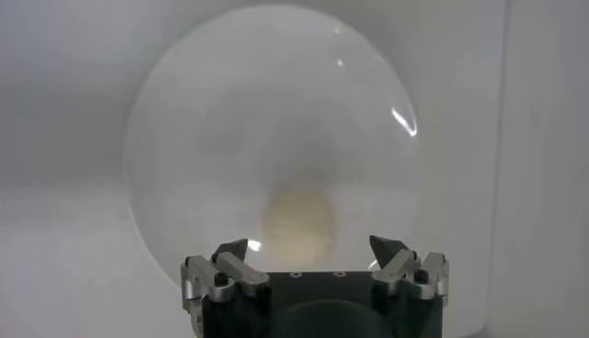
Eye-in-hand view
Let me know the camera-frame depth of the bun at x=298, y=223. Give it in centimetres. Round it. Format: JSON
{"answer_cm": 33}
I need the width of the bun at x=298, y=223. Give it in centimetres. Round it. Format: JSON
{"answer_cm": 9}
